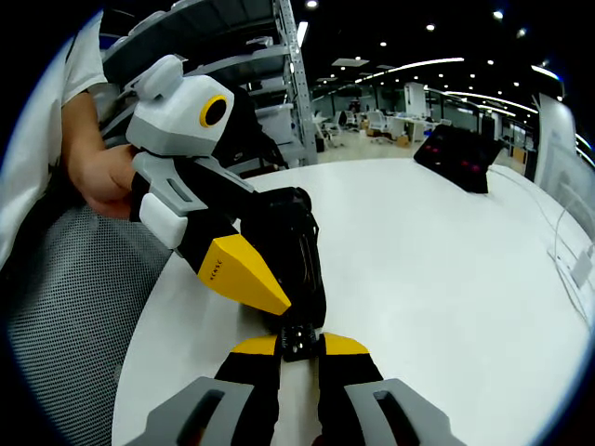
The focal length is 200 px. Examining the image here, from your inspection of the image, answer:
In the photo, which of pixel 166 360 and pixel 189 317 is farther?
pixel 189 317

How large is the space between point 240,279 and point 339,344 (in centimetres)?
6.1

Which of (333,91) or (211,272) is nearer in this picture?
(211,272)

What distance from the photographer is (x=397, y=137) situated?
3263mm

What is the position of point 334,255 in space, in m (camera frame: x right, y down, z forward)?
(0.033, 0.020, 0.189)

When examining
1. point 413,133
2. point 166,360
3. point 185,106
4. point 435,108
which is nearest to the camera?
point 185,106

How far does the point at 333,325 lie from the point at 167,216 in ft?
0.416

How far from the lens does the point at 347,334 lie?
12.4 centimetres

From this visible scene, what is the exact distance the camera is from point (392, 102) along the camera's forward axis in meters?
4.317

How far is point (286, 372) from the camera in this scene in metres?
0.107

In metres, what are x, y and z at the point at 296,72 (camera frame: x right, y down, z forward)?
(-0.020, -0.715, 0.638)

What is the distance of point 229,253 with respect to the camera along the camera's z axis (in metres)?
0.086

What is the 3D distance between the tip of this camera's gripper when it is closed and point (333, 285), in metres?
0.047

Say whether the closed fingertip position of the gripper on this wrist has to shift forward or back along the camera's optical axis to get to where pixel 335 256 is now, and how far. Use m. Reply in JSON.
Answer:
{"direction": "forward", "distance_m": 0.062}

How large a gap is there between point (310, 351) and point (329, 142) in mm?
4120

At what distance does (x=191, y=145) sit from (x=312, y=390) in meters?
0.181

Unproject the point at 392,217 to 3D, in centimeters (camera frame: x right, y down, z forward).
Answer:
(11.4, -2.2, 22.4)

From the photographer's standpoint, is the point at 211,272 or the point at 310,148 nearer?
the point at 211,272

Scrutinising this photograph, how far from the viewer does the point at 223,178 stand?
0.151m

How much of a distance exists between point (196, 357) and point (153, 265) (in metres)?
0.187

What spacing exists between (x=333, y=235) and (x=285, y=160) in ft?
2.901

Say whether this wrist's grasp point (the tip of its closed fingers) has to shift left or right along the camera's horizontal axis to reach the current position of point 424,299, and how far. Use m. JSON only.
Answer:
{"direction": "right", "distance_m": 0.096}

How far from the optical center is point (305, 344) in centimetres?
10.8

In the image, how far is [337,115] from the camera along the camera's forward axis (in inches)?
182.35

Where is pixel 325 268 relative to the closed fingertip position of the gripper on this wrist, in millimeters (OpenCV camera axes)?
(19, -32, 52)

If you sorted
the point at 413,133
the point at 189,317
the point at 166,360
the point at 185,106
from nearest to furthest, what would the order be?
the point at 185,106 → the point at 166,360 → the point at 189,317 → the point at 413,133

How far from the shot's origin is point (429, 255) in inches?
6.52
